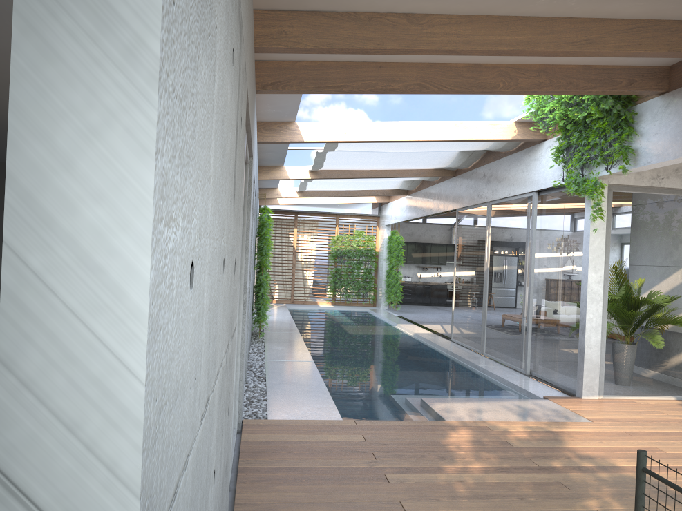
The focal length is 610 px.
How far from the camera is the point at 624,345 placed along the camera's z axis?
24.9 feet

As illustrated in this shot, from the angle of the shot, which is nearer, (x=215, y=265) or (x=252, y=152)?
(x=215, y=265)

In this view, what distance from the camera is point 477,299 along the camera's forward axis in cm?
1127

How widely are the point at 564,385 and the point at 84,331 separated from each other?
833cm

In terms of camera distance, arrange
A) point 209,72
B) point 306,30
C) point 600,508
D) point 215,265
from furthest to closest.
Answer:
1. point 306,30
2. point 600,508
3. point 215,265
4. point 209,72

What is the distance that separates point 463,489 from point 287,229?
1717 cm

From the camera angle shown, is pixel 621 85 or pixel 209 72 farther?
pixel 621 85

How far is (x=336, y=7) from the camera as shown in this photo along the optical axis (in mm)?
4470

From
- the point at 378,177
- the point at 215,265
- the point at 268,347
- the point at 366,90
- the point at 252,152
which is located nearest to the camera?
the point at 215,265

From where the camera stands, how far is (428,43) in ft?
15.2

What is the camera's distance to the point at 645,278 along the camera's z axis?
7.63 metres

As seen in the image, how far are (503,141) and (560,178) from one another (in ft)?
5.11

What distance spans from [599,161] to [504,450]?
388 centimetres

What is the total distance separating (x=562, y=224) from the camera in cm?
836

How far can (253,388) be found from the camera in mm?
7286

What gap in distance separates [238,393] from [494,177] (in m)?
6.80

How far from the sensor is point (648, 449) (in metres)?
5.47

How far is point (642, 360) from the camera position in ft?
25.0

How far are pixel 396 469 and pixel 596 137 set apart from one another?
4.68 metres

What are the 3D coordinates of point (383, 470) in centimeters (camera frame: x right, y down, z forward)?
(32, 163, 463)

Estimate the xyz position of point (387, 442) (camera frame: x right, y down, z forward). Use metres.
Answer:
(0.41, 1.63, 5.33)

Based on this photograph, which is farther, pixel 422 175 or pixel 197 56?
pixel 422 175

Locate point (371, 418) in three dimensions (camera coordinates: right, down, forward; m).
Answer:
(0.32, 1.72, 6.48)
